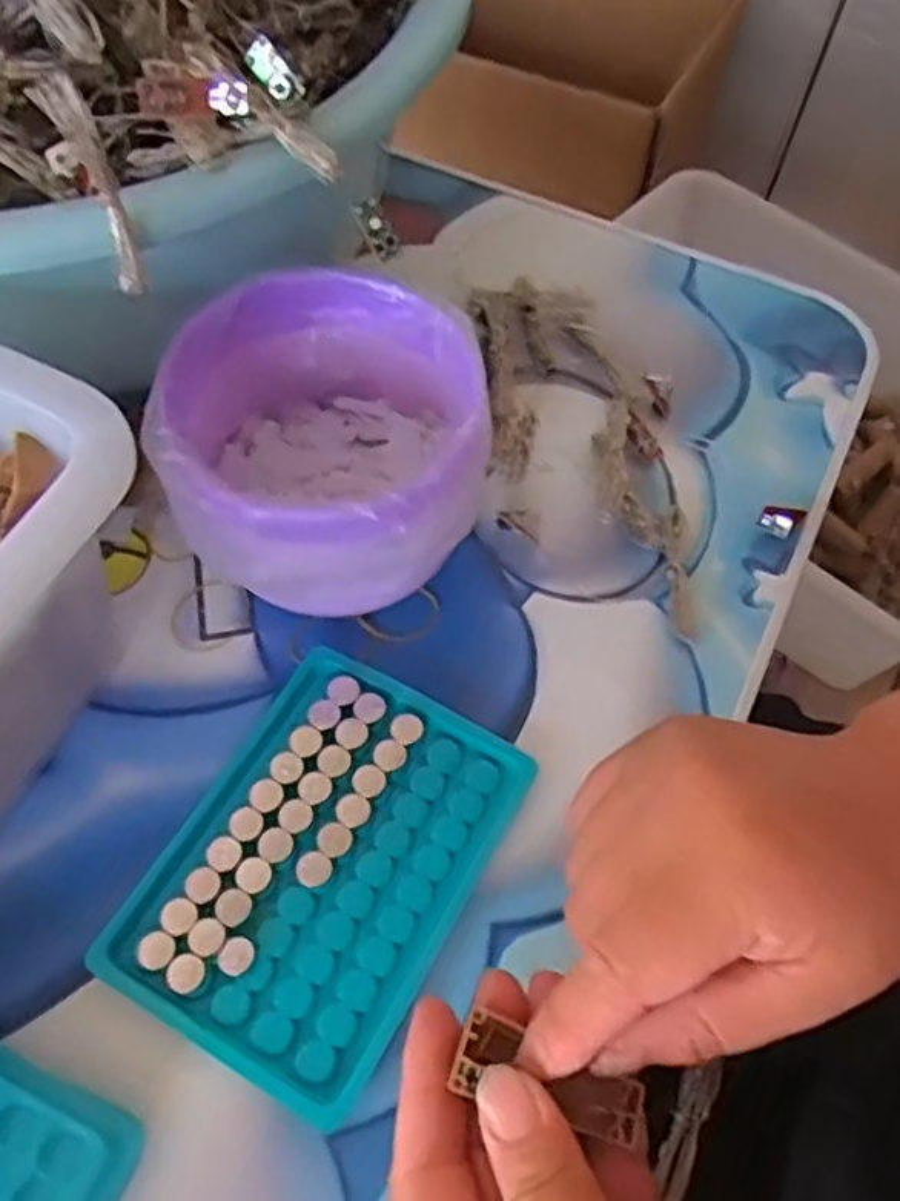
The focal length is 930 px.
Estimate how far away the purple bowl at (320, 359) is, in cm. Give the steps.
Endpoints: (141, 443), (491, 443)
Physical span: about 12.9 cm
Apparent span = 491 - 141 = 350 px
Distance from the camera = focal length * physical span / apparent span = 930 * 12.9 / 350 = 34.3 cm
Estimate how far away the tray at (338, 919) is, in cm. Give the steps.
Endpoints: (441, 704), (204, 1050)
Physical span: about 14.1 cm
Apparent span = sqrt((441 - 204)^2 + (1050 - 704)^2) = 419 px
Distance from the camera = focal length * physical span / apparent span = 930 * 14.1 / 419 = 31.3 cm
